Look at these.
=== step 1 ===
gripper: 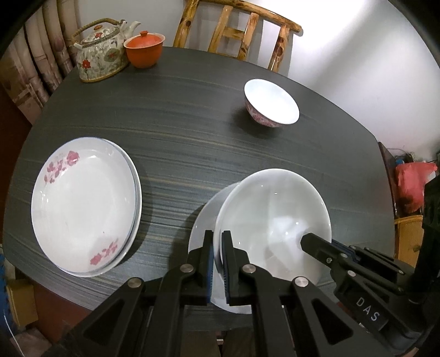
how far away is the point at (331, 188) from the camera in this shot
It's roughly 30.4 centimetres from the lens.
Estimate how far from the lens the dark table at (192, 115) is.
26.8 centimetres, roughly.
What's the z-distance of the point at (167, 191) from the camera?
Somewhere near 22.1 centimetres.
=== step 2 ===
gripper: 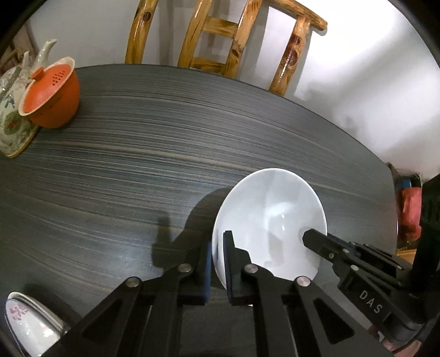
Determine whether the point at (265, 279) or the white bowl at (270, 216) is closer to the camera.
Pretty sure it's the point at (265, 279).
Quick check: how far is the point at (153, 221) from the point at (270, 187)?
Around 11.5 centimetres.
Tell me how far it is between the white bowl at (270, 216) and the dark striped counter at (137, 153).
My estimate is 15.2 centimetres.
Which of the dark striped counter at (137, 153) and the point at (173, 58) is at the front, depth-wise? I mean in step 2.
It looks like the dark striped counter at (137, 153) is nearer.
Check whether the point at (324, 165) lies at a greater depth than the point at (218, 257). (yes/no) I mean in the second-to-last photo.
yes
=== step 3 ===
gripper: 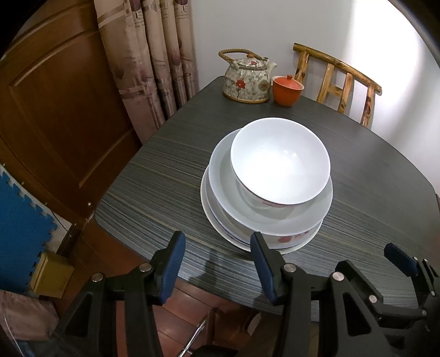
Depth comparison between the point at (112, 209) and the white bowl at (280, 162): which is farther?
It's the point at (112, 209).
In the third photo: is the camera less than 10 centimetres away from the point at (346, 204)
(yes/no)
no
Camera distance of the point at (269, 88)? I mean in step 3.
The camera is 38.6 centimetres from the point at (269, 88).
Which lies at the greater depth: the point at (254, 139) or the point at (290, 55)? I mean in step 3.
My answer is the point at (290, 55).
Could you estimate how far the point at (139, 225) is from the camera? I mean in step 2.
That's 15.3 centimetres.
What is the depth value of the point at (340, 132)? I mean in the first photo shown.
38.5 centimetres, roughly.
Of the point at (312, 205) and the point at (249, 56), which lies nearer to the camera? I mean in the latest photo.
Pretty sure it's the point at (312, 205).
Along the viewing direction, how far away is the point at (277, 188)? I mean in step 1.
About 13.4 centimetres.
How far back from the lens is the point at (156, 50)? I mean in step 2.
Depth: 33.5 centimetres.
